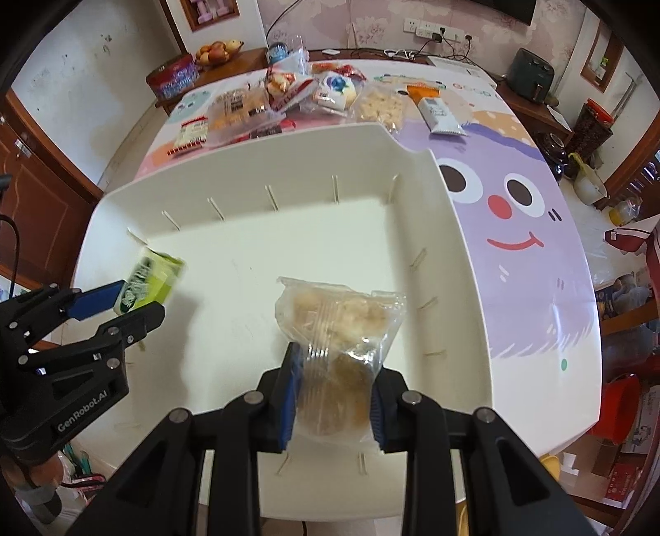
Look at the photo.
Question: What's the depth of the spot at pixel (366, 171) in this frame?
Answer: 20.0 cm

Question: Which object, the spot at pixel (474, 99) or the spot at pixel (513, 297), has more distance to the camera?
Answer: The spot at pixel (474, 99)

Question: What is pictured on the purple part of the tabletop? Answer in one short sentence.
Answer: It has a cartoon face with two big eyes, a round red nose and a smiling mouth.

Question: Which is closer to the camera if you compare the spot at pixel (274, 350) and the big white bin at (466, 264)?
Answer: The big white bin at (466, 264)

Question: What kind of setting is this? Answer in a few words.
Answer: Indoors, in a home-like room

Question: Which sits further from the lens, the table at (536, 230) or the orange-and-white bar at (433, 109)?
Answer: The orange-and-white bar

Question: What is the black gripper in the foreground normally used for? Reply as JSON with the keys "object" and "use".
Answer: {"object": "black gripper", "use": "grasping and moving objects"}

